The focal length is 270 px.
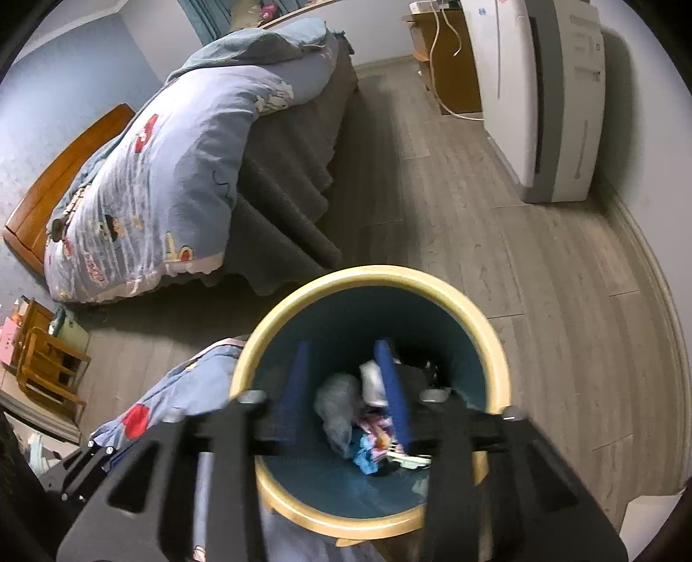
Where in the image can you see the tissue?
(372,381)

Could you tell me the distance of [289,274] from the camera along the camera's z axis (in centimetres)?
49.3

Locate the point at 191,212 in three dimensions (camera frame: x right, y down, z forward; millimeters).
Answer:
(-164, -78, 249)

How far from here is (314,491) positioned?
0.22 m

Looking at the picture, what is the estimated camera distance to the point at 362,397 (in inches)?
14.34

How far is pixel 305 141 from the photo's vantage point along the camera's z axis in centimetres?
53.8

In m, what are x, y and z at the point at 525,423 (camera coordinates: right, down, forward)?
(0.062, 0.047, 0.065)

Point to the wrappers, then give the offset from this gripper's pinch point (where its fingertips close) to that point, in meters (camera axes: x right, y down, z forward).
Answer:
(372, 445), offset (0.043, 0.202, 0.208)

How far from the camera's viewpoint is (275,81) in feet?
1.10

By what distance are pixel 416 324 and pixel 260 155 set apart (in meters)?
0.34

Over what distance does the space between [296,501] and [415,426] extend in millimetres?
187

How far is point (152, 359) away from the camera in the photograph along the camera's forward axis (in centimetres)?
71.8

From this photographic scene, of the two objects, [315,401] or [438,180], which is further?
[438,180]

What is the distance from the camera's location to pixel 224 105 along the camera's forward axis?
24.0cm

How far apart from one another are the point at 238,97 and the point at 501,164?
76.6cm

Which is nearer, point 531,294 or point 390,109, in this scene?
point 531,294

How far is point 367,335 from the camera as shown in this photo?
0.35 meters

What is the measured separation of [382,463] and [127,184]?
0.66 metres

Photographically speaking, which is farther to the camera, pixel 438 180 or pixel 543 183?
pixel 438 180

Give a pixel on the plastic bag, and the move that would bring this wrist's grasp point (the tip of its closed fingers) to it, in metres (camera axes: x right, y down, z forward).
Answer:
[337,407], offset (-0.007, 0.137, 0.218)
